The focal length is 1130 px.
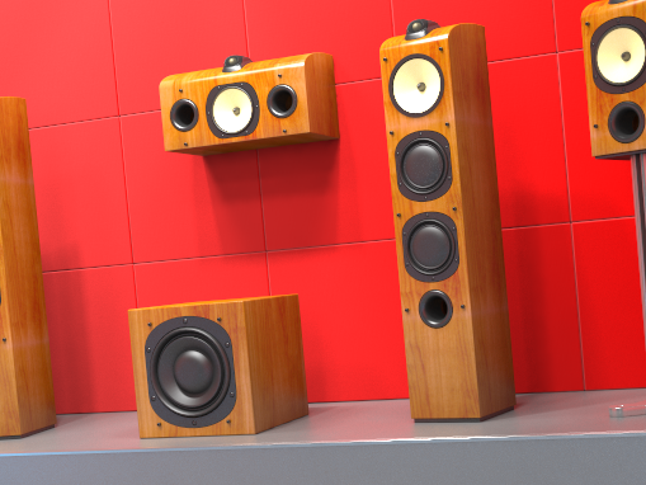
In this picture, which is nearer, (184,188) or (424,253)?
(424,253)

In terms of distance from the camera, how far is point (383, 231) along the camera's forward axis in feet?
11.5

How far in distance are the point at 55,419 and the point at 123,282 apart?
1.74 feet

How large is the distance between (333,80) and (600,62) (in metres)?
1.06

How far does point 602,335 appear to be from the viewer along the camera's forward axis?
324 centimetres

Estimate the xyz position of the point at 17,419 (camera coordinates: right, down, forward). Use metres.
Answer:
(-0.91, 0.53, 3.42)

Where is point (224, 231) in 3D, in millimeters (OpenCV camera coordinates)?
(-322, -34, 3736)

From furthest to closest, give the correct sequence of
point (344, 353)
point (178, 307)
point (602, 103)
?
point (344, 353)
point (178, 307)
point (602, 103)

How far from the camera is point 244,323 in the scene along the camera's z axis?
9.90 ft

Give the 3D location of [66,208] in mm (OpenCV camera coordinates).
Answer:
(-879, -113, 3981)

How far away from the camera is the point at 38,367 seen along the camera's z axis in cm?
356

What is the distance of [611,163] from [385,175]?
0.70 meters

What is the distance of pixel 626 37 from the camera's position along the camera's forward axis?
2677 mm

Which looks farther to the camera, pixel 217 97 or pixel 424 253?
pixel 217 97

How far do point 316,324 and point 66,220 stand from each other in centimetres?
100

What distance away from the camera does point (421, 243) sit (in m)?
2.90

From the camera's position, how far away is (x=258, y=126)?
3.42m

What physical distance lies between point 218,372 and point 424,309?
0.59 metres

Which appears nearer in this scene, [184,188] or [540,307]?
[540,307]

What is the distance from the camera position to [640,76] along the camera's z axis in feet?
8.67

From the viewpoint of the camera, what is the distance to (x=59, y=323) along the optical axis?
4000mm

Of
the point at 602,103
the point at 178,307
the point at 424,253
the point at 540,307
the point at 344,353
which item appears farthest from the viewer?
the point at 344,353

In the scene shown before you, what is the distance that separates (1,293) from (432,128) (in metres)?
1.42
